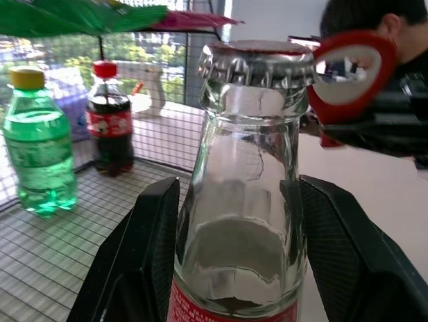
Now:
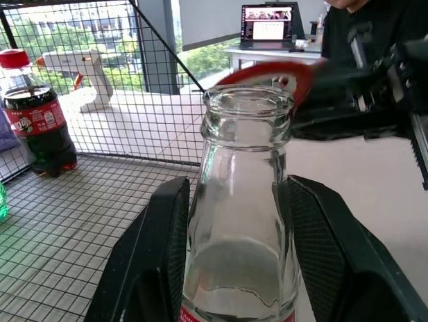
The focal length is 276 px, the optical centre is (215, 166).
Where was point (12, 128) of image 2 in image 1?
[90, 128]
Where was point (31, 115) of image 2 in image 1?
[109, 119]
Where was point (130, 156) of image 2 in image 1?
[181, 168]
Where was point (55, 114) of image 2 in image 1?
[127, 121]
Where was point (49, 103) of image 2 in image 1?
[125, 111]
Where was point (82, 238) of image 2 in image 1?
hidden
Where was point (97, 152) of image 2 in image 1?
[151, 159]
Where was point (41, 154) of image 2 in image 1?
[107, 154]
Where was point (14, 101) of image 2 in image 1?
[98, 106]
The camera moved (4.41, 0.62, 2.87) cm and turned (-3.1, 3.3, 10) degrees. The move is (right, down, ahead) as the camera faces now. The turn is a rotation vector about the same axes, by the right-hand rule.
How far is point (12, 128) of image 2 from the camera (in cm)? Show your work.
In image 1: (90, 128)
Lens distortion: too large to triangulate
Depth ≈ 31.1 cm
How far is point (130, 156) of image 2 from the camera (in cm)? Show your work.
In image 1: (181, 168)
Lens distortion: small
Without the rotation = (181, 168) rotated by (3.1, -3.3, -10) degrees = (164, 160)
Shift in x = 164 - 130 = 34 px
Pixels from centre = 164 - 215 = -51 px
Depth = (focal length * move right - pixels from centre * move ahead) / shift = (276 * 4.41 - (-51) * 2.87) / 34 = (1217.16 - (-146.37)) / 34 = 1363.53 / 34 = 40.1 cm
